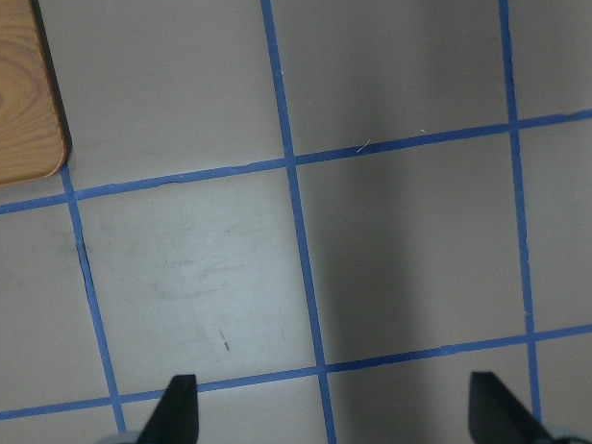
Prompt: What distance separates point column 75, row 335 from the camera?
A. 19.8 in
B. 29.4 in
Response: A

Prompt: How far does the camera sit from point column 516, row 169?
A. 18.8 in
B. 9.7 in
C. 36.3 in
Response: A

Prompt: What distance is point column 347, row 299 from the camera at?
A. 32.3 in
B. 19.6 in
Response: B

Prompt: How far from point column 516, row 169 is point column 347, row 299?
A. 9.1 in
B. 15.4 in
Response: A

Prompt: Has point column 348, row 18 got more than 30 in of space between it and the camera?
A. No
B. Yes
Response: A

